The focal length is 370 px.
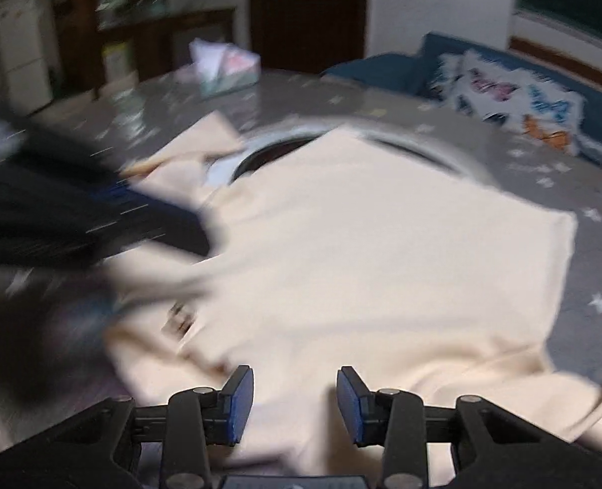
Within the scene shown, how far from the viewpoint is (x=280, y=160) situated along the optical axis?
36.5 centimetres

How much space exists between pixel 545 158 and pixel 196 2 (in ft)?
9.01

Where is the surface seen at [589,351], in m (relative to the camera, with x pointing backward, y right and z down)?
(-0.190, 0.199, 0.066)

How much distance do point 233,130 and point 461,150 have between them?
0.941 ft

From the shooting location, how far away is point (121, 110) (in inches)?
21.96

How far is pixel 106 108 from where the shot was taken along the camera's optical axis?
0.58m

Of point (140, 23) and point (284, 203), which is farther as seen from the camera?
point (140, 23)

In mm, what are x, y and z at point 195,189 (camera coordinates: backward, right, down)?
(-323, -94, -51)

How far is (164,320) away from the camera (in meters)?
0.19

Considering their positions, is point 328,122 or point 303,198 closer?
point 303,198

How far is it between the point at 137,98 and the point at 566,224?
2.237ft

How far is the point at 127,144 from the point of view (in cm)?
43.2

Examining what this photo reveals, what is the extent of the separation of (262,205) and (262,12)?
242.9 cm

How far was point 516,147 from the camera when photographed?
0.47 metres

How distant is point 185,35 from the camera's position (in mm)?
2444

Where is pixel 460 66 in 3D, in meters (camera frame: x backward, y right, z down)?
(-1.442, 0.719, -0.826)

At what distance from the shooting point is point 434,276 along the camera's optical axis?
0.24 meters

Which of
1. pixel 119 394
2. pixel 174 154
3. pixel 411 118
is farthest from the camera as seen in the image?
pixel 411 118

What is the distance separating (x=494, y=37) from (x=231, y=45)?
175.9 cm

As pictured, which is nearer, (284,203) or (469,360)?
(469,360)

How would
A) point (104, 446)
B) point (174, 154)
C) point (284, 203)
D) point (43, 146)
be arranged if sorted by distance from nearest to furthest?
point (104, 446), point (43, 146), point (284, 203), point (174, 154)

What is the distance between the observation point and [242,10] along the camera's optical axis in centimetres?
219.6

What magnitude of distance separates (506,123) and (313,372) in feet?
4.76
